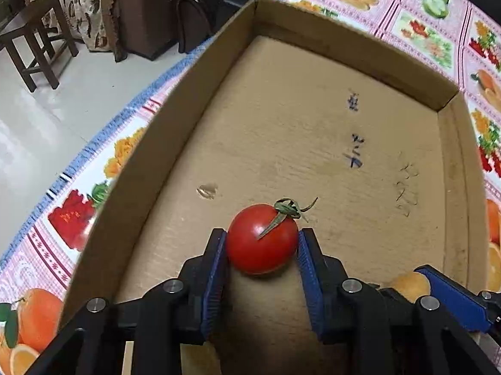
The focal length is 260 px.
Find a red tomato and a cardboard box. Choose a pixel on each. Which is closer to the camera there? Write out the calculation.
Red tomato: pixel (252, 255), depth ≈ 10.6 cm
Cardboard box: pixel (295, 104), depth ≈ 18.2 cm
Compare the depths: 10.6 < 18.2
Answer: red tomato
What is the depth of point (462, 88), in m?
0.24
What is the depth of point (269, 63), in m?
0.20
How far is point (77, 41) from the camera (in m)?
1.30
